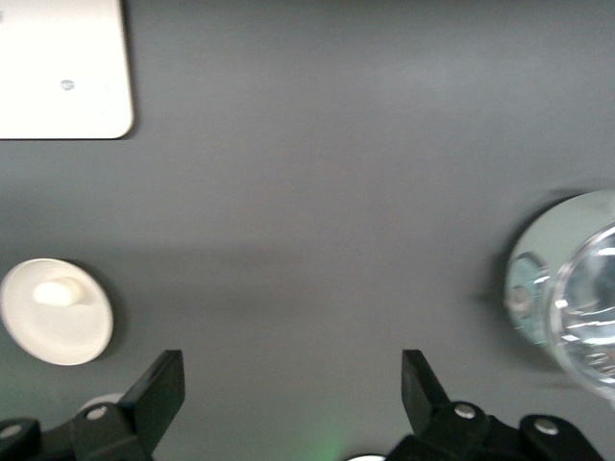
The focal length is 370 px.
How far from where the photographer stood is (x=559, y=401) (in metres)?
0.600

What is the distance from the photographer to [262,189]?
0.567m

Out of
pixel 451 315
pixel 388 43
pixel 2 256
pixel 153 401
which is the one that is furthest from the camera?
pixel 2 256

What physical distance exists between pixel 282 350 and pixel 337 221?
0.793ft

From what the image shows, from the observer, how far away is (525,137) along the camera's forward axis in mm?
513

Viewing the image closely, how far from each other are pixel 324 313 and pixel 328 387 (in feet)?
0.454

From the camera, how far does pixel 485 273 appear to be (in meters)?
0.564

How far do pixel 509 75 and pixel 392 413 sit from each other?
1.829ft

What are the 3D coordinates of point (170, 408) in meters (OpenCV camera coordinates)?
(-0.053, 0.067, 0.140)

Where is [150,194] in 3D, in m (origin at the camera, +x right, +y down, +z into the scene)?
(-0.253, -0.059, 0.587)

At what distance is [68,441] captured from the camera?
100mm

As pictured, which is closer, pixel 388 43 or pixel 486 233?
pixel 388 43

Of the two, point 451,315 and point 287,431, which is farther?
point 287,431

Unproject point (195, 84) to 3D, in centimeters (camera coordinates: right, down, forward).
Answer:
(-16.7, -21.5, 54.1)

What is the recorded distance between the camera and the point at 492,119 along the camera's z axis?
0.512 meters

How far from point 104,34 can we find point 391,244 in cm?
52.4

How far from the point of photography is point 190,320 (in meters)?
0.632

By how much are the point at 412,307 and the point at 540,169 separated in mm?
273

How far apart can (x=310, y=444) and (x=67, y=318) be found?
1.595 ft

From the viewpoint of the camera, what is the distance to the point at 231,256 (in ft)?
1.962

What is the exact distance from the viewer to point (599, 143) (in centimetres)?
50.6

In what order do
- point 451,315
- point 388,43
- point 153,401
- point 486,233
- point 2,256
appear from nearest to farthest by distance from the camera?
1. point 153,401
2. point 388,43
3. point 486,233
4. point 451,315
5. point 2,256

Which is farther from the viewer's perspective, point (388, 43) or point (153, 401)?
point (388, 43)
